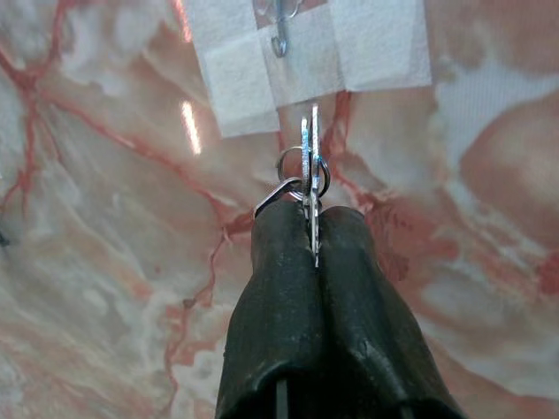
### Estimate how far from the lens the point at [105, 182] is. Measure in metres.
That's 0.231 metres.

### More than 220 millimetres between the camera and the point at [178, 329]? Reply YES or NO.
YES

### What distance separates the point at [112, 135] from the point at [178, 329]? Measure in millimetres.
Approximately 155 millimetres.

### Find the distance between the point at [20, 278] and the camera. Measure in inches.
The depth is 12.9 inches.

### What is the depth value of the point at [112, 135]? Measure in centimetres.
Somewhere near 21.0 centimetres.

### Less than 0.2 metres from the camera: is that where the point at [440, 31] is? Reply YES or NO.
YES

